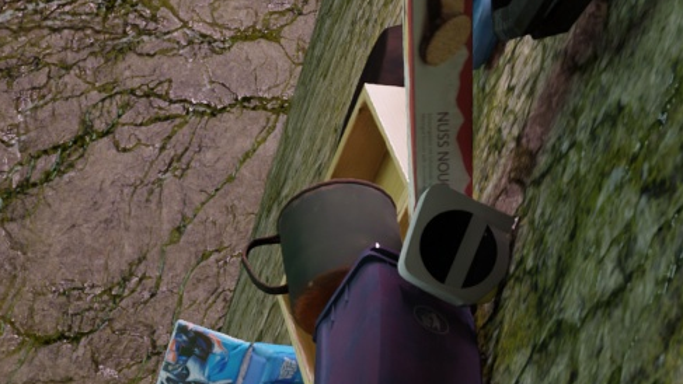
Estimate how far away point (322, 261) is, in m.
0.832
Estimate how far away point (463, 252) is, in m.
0.768
